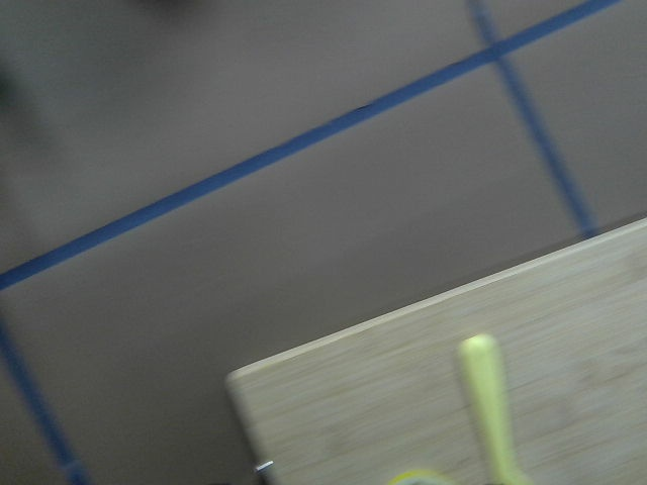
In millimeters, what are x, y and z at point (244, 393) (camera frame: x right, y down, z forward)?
(-57, 105, 334)

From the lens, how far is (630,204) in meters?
0.332

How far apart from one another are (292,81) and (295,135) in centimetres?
3.9

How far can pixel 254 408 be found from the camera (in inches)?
13.10

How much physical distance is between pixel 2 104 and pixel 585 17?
424mm

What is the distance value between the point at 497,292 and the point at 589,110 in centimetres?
14.6

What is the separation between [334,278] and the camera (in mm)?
338

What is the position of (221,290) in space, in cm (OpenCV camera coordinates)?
(-7.3, 3.3, 33.9)

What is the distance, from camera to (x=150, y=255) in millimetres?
339

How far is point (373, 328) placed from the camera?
1.072 ft

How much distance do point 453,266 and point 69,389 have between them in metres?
0.291

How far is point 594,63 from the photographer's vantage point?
1.097ft

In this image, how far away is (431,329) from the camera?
0.327 meters

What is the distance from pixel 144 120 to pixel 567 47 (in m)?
0.308

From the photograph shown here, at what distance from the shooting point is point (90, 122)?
1.108ft

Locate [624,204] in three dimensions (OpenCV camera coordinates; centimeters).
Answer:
(21.3, -2.9, 33.2)

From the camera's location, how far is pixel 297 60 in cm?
33.7

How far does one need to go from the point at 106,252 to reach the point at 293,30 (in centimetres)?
20.8
